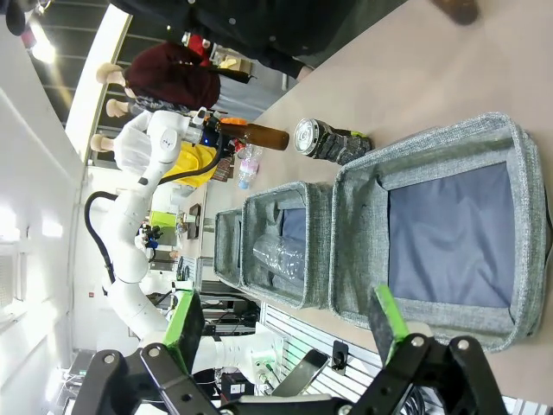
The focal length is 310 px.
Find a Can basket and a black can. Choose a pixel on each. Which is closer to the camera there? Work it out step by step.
Can basket: pixel (529, 234), depth ≈ 19.9 cm
Black can: pixel (325, 140), depth ≈ 45.6 cm
Depths: 19.9 < 45.6
Answer: Can basket
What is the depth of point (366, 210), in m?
0.47
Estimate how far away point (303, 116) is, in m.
0.75
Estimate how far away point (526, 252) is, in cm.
20.0
